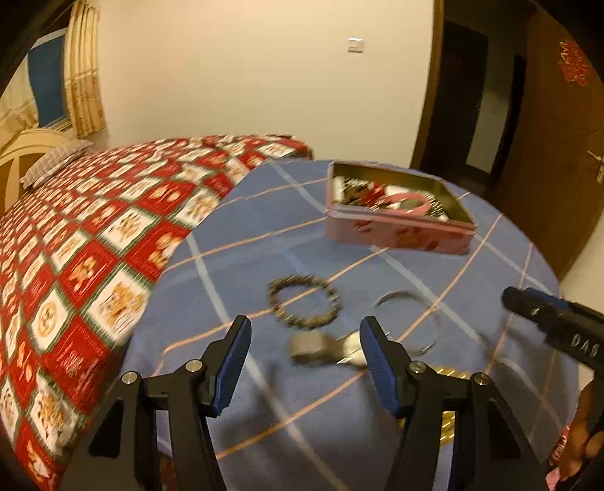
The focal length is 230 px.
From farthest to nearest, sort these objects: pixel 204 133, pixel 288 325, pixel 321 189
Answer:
pixel 204 133
pixel 321 189
pixel 288 325

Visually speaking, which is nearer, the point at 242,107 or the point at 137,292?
the point at 137,292

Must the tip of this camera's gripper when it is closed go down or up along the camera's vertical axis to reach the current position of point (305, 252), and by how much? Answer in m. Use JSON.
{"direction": "up", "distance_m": 0.043}

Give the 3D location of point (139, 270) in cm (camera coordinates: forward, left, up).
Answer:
(22.6, 19.7, -1.2)

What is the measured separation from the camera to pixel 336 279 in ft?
0.74

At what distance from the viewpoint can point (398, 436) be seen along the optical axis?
4.53 inches

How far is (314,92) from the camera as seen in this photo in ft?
3.73

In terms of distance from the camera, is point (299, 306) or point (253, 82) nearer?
point (299, 306)

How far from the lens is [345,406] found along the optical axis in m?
0.14

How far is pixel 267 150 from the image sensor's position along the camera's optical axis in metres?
0.50

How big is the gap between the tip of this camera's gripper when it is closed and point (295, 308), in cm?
6.9

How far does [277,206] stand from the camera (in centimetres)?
30.7

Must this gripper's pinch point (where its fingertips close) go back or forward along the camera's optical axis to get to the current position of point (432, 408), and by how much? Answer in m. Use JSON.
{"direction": "back", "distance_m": 0.078}

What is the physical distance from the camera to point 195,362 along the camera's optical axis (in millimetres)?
75

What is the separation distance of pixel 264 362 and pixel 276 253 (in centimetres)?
12.0

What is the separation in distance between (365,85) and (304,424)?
58.51 inches

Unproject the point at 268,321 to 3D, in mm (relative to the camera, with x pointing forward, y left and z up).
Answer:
(184, 30, -50)

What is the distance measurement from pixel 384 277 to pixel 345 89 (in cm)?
134.1

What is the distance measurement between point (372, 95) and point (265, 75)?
677mm

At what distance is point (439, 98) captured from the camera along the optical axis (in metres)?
1.91

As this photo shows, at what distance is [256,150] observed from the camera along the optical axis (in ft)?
1.62

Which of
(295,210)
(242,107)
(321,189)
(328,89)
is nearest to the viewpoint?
(295,210)

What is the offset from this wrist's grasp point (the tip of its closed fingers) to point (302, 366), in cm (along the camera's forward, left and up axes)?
(2.5, 0.1, -4.2)

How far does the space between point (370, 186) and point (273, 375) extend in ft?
0.94

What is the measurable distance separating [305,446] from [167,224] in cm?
31.0

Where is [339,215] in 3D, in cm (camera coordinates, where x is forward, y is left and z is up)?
(24.3, -3.8, 4.7)

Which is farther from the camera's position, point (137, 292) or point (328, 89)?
point (328, 89)
